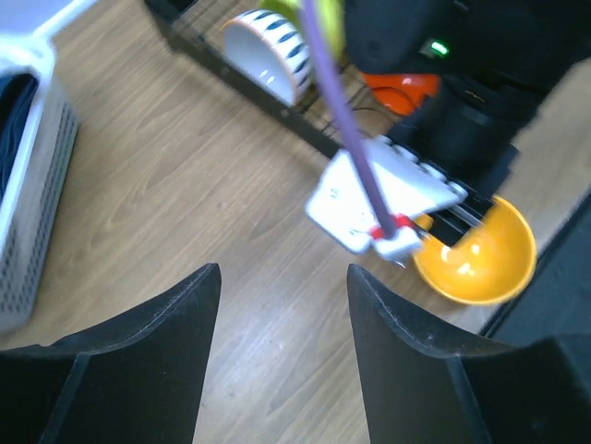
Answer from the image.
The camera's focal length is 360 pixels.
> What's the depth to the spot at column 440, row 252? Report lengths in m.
0.375
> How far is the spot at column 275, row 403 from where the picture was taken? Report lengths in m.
0.361
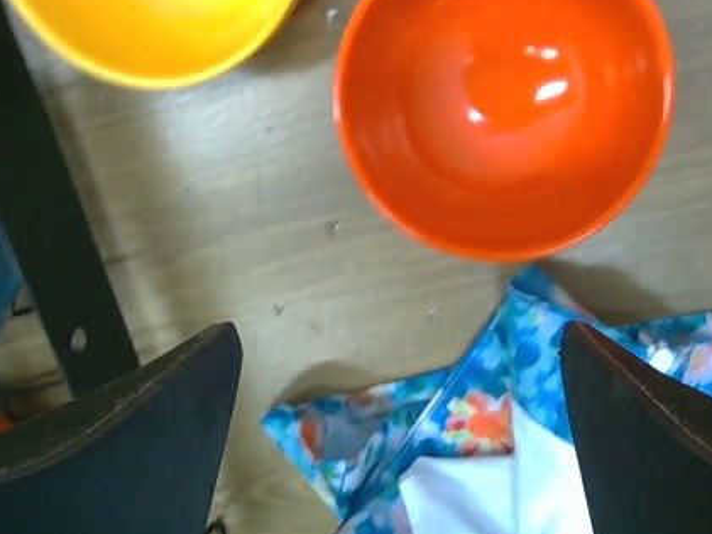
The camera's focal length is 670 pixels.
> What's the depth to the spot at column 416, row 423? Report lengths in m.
0.308
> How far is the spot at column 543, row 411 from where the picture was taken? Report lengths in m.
0.255
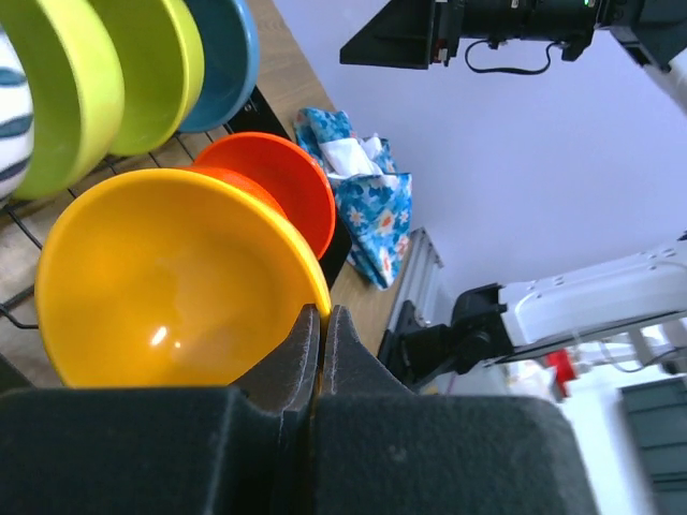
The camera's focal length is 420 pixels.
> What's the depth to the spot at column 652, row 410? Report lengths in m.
2.061
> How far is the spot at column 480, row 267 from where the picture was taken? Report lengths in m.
0.812
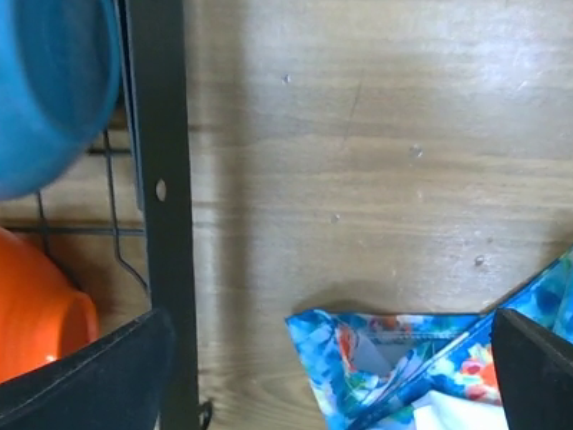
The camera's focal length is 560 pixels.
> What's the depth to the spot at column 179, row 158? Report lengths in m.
0.240
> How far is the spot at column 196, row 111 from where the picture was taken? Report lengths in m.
0.270
